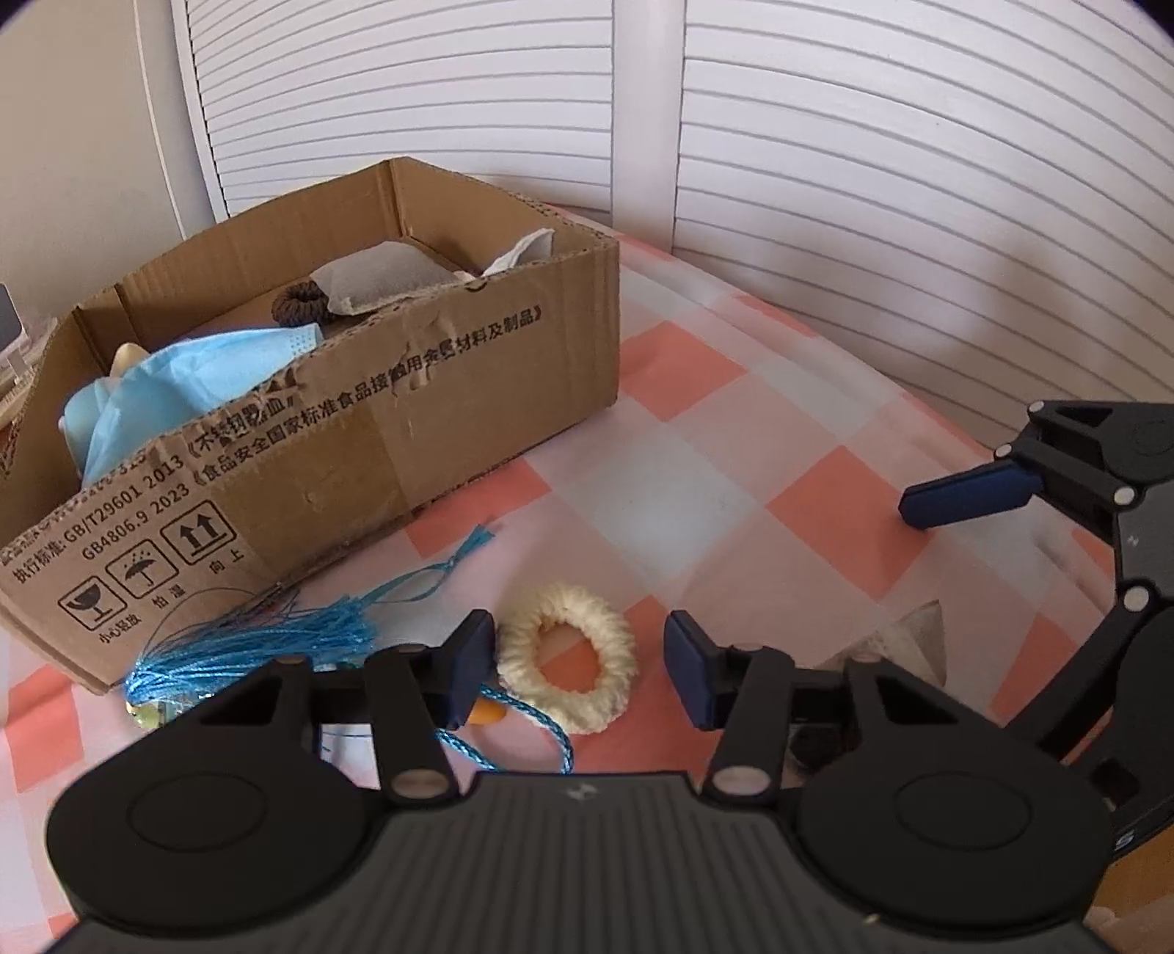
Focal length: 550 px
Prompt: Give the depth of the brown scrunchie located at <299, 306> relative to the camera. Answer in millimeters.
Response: 251 millimeters

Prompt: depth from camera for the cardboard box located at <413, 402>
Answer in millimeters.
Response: 161 millimeters

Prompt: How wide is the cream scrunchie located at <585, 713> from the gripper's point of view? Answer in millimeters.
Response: 43 millimeters

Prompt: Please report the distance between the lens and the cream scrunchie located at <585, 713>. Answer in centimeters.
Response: 14.1 centimeters

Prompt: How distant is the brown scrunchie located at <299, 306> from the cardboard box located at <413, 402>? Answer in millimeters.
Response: 150 millimeters

